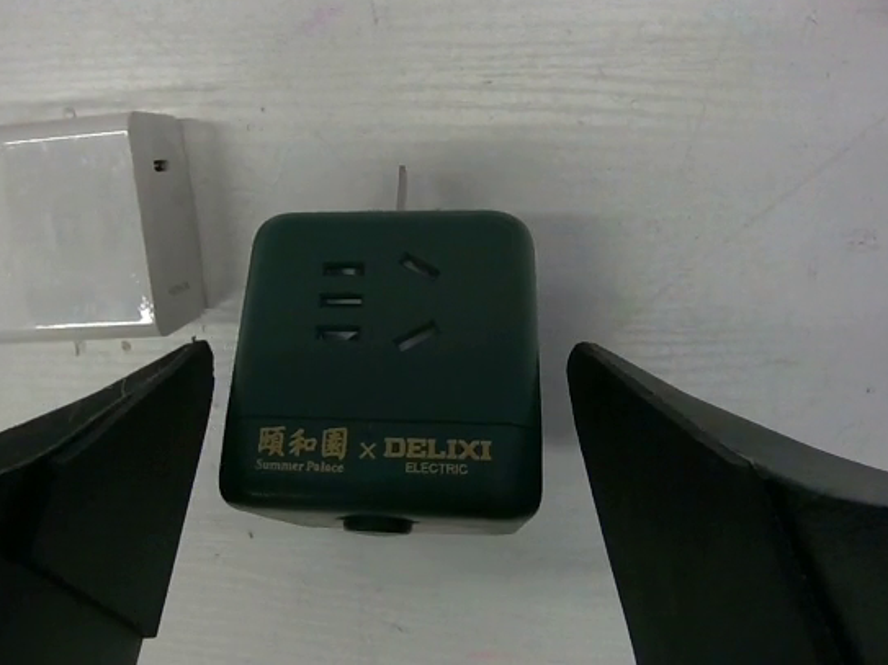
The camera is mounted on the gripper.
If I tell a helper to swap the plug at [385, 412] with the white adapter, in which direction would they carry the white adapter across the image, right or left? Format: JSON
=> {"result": "right"}
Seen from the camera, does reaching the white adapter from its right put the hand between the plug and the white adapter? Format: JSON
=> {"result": "yes"}
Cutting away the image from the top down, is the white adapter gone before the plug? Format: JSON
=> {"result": "yes"}
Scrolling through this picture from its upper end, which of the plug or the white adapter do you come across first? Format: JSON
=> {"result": "the white adapter"}
